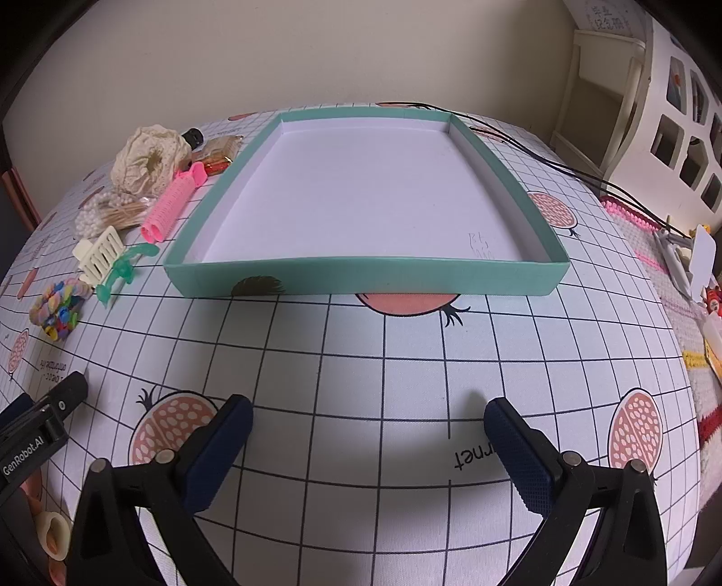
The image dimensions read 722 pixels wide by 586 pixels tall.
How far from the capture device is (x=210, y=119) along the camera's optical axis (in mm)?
416

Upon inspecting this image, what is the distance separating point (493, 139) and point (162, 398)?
0.469 m

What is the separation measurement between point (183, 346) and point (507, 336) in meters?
0.177

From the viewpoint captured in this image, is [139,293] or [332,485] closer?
[332,485]

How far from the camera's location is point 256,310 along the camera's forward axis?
0.473 ft

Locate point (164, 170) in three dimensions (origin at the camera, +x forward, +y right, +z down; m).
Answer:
(0.192, -0.199, -0.146)

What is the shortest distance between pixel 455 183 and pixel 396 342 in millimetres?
168

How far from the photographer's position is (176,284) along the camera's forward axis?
136 millimetres

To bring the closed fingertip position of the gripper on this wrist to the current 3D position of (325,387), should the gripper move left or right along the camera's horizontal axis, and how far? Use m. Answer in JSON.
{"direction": "left", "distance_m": 0.019}

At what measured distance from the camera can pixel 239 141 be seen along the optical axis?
0.963 ft

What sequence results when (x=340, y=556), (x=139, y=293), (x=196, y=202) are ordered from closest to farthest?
(x=340, y=556) < (x=139, y=293) < (x=196, y=202)

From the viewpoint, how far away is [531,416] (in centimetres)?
11.0

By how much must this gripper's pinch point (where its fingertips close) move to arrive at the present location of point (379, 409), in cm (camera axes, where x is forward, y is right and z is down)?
(-1.4, 0.5, 0.3)

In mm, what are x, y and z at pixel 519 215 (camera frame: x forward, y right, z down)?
(173, 114, -75)

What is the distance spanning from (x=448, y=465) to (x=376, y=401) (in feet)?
0.139

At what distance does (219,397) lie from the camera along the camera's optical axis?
0.116 meters

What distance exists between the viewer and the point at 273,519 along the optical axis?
8.7 cm

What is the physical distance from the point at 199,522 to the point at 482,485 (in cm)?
12.5

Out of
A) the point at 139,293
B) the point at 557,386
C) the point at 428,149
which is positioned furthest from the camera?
the point at 428,149

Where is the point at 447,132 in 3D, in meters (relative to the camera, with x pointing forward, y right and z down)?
(0.300, 0.110, -0.248)

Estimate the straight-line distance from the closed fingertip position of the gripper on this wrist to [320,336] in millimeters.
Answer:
36

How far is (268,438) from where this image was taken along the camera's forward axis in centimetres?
10.7

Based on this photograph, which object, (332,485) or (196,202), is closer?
(332,485)

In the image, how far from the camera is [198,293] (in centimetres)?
14.4

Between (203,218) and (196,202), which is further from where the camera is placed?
(196,202)

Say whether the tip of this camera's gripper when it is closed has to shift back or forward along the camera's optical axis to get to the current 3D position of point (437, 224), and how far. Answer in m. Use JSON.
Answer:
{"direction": "forward", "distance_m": 0.053}

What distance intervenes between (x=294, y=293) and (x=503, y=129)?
1.526ft
